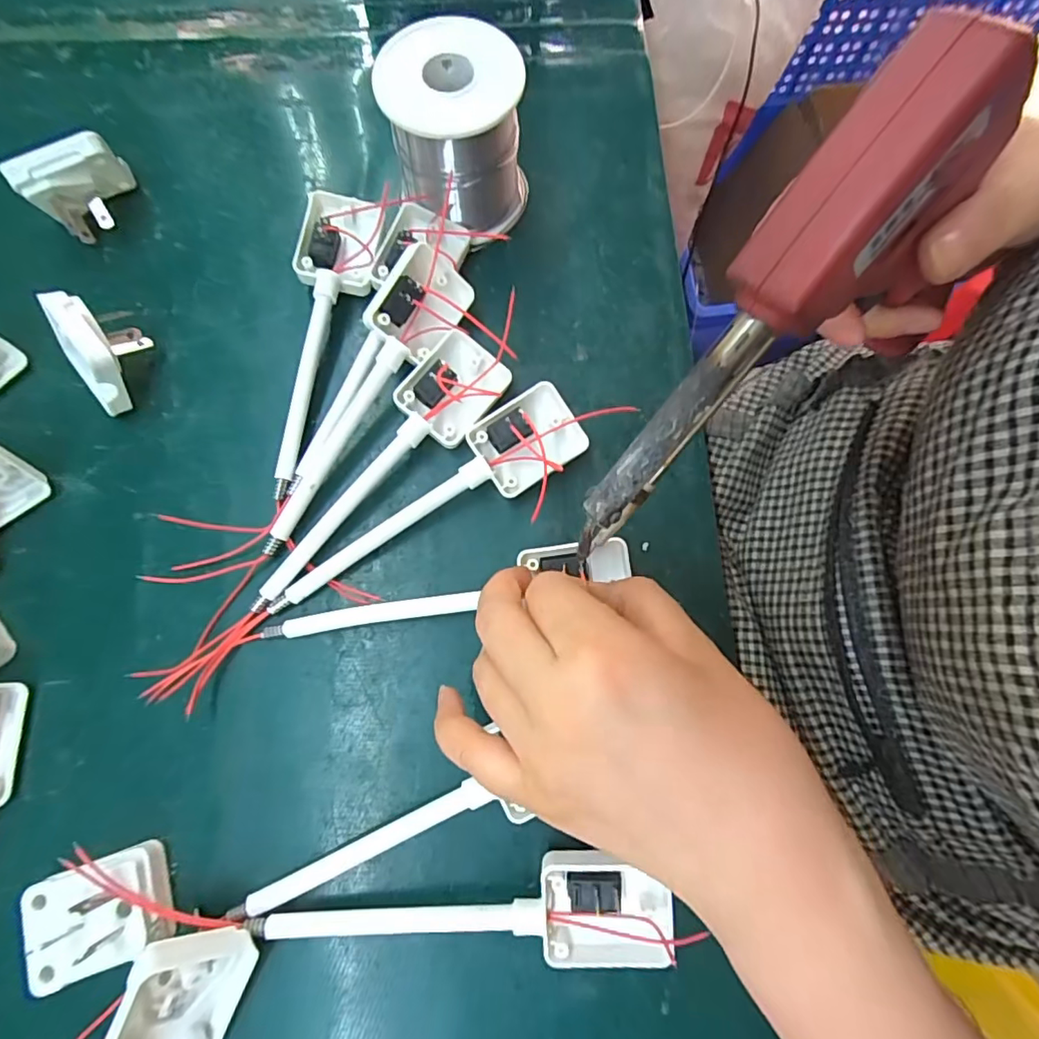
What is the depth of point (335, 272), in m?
0.26
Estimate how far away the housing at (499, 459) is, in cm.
25.0
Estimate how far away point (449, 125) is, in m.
0.24
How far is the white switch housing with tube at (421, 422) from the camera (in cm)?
25.2
